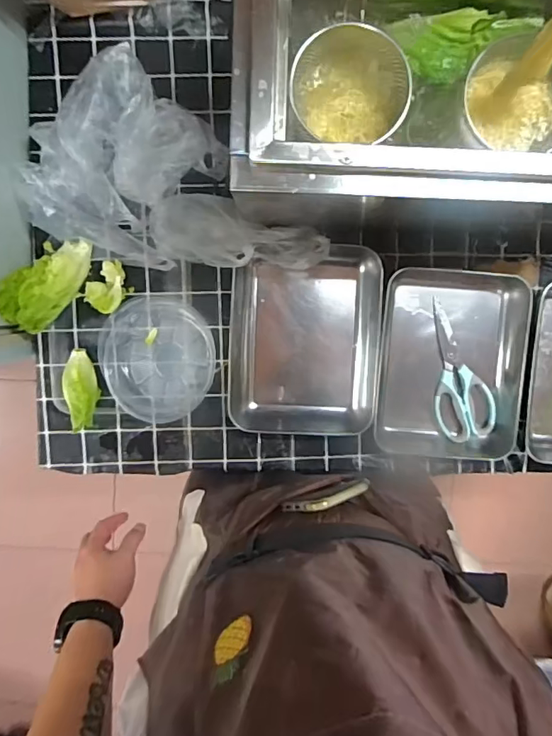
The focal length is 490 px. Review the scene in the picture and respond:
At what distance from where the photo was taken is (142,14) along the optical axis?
619mm

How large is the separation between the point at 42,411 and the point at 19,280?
0.187 metres

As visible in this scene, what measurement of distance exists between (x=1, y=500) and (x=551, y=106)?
171.6 cm

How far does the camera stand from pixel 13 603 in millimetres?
1640

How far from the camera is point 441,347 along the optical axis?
2.205 feet

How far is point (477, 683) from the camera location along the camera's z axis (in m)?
0.277

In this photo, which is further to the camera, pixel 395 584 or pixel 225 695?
pixel 395 584

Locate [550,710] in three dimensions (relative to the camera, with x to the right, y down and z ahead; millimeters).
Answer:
(147, 181, 264)

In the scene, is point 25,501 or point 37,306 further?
point 25,501

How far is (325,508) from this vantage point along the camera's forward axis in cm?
47.0

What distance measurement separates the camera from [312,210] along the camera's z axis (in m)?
0.610

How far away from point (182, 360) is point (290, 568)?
36.5cm

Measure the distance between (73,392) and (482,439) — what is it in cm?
56.2

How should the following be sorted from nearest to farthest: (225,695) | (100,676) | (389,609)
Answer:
(225,695) < (389,609) < (100,676)

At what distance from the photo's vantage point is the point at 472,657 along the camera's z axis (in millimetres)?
298

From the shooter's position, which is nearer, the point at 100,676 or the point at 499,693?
the point at 499,693

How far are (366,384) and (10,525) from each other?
1425 millimetres

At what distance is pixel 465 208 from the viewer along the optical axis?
650 mm

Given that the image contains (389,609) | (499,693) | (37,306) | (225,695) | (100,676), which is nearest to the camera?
(499,693)

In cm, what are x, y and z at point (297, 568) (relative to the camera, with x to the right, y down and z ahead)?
(1.7, 14.3, 36.1)

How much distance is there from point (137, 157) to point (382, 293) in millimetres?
342

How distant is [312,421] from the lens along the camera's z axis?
0.691 meters

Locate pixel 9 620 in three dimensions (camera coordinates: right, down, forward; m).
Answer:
(-0.822, 0.776, 1.631)
